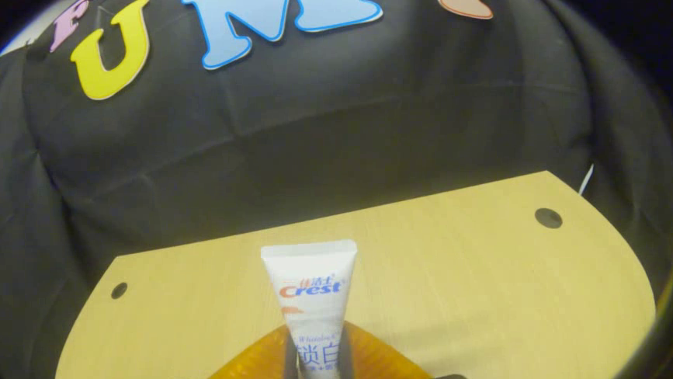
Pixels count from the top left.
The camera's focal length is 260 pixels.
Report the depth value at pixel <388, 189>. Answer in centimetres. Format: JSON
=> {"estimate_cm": 50.6}
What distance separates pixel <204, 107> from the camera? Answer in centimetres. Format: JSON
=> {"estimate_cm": 44.7}
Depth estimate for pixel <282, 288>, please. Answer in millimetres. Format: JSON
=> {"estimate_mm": 87}
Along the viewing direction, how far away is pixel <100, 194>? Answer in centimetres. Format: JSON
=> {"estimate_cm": 53.2}
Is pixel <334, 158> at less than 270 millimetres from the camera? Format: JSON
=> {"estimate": false}
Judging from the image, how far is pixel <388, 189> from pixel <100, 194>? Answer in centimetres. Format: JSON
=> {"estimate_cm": 81.2}
